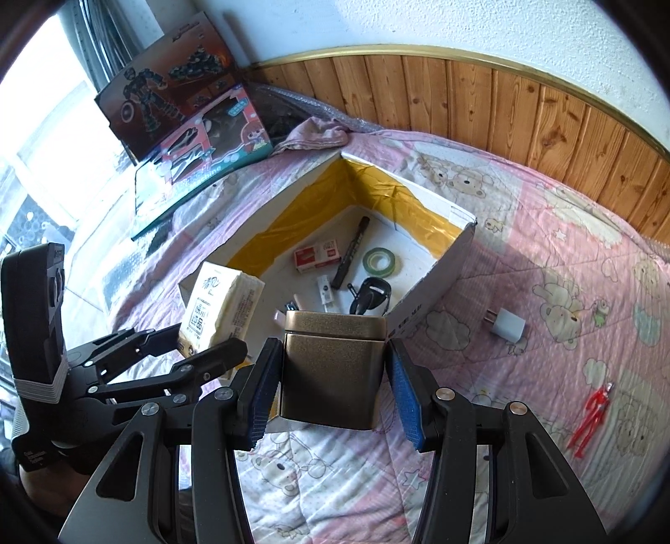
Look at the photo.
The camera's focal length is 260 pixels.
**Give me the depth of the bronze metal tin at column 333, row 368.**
10.7 cm

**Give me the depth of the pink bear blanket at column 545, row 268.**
29.8 cm

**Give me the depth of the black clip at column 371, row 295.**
32.4 cm

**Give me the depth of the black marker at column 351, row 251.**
38.6 cm

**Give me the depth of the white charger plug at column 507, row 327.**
26.5 cm

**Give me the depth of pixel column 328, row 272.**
39.0 cm

